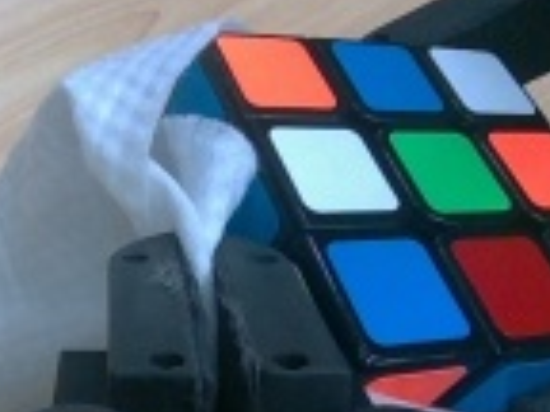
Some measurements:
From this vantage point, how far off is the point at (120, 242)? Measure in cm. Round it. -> It's 10 cm away.
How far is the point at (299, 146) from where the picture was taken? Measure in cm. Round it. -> The camera is 11 cm from the point at (299, 146).
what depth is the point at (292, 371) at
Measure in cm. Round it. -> It's about 7 cm away.
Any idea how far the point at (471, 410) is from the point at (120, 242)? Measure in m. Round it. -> It's about 0.05 m.
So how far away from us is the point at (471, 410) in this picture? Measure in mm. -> I'd say 109 mm.
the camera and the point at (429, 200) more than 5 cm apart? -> yes
